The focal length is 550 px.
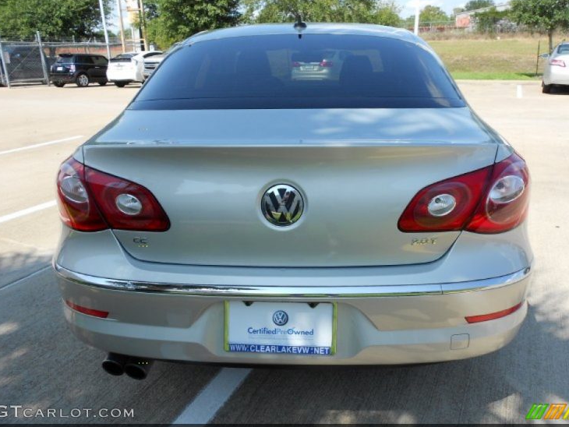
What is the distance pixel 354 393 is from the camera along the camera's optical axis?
246 centimetres

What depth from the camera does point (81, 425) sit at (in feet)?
7.54

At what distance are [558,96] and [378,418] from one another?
15038mm

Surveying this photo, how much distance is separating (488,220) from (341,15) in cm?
2693

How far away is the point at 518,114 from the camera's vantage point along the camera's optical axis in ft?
37.6

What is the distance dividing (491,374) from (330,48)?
6.07 feet

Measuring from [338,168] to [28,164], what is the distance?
21.6ft

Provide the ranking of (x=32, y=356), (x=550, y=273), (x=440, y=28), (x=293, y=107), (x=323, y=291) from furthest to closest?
(x=440, y=28)
(x=550, y=273)
(x=32, y=356)
(x=293, y=107)
(x=323, y=291)

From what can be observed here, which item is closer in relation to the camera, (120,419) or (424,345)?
(424,345)

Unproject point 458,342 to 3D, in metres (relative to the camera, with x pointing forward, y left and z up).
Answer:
(1.93, -0.62, -0.46)

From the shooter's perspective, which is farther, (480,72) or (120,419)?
(480,72)

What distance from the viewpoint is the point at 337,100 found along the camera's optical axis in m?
2.40

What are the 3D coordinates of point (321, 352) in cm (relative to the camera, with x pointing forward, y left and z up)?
(191, -13, -48)

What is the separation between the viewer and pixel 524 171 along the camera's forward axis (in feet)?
6.55

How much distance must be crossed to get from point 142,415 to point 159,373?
0.31 metres

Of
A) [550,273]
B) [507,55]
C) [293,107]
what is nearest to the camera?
[293,107]

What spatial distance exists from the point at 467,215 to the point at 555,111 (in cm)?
1133

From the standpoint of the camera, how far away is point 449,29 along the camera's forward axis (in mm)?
69755

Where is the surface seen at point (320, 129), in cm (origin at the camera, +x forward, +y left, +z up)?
(201, -13, 31)

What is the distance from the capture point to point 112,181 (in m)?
1.94

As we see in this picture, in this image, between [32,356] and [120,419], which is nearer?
[120,419]

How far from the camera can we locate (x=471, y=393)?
2.44m

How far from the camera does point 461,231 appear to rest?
1893 millimetres
